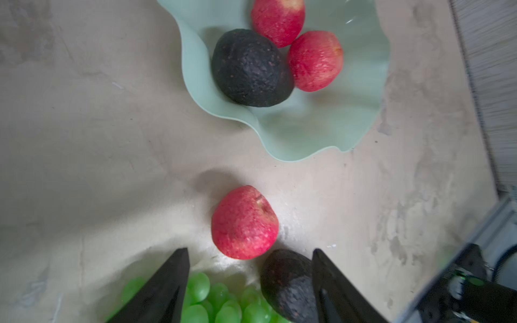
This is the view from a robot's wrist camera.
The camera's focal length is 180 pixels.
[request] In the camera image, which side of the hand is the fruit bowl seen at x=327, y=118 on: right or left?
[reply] right
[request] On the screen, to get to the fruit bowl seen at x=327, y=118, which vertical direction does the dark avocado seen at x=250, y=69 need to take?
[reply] down
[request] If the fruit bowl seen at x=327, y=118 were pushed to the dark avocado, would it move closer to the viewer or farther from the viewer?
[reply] closer
